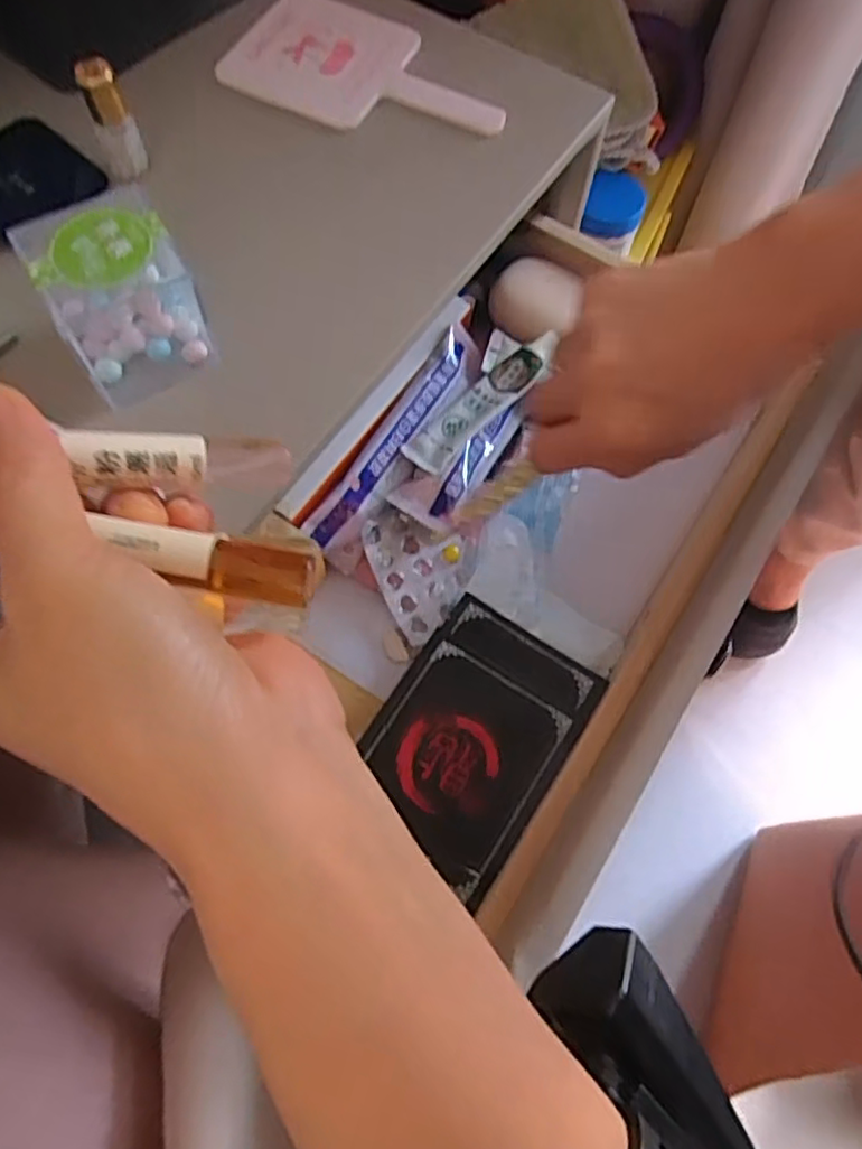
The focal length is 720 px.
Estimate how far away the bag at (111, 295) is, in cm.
30.8
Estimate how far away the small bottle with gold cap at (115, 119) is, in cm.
35.2
